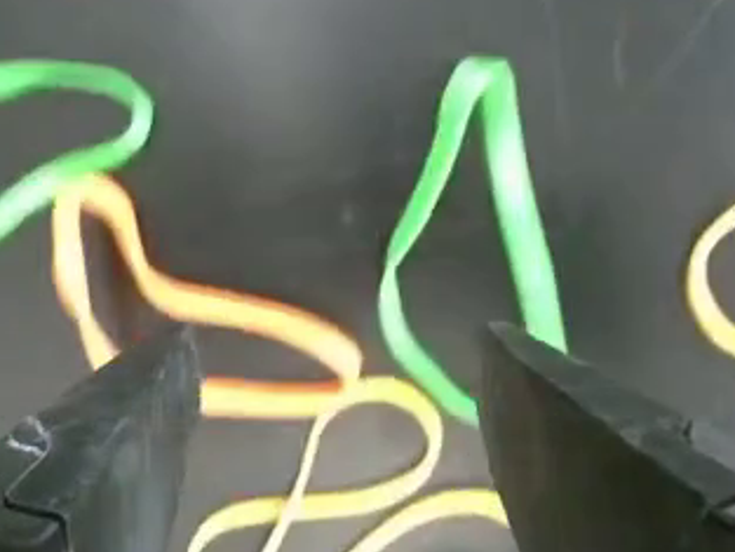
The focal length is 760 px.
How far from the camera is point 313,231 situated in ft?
0.53

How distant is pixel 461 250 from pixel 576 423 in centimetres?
8.1

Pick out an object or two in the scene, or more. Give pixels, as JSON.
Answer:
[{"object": "orange band", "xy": [200, 311]}]

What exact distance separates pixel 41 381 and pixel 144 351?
86mm

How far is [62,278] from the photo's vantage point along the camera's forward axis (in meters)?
0.15

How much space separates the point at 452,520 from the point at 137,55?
120 mm

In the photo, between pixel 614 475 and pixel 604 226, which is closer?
pixel 614 475

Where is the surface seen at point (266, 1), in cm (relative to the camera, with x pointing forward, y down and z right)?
(15.4, -5.7, -2.1)

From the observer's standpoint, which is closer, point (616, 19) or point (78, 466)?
point (78, 466)

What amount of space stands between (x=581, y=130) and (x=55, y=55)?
0.11 meters

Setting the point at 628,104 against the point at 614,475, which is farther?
the point at 628,104

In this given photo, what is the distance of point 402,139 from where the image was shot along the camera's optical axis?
15.8cm

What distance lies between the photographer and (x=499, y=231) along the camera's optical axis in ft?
0.53

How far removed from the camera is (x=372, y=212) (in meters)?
0.16

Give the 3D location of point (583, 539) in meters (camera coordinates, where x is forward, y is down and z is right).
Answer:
(0.084, 0.027, 0.022)

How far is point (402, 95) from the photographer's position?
0.515 feet

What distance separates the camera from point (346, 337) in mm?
164

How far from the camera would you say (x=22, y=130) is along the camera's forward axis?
0.513ft
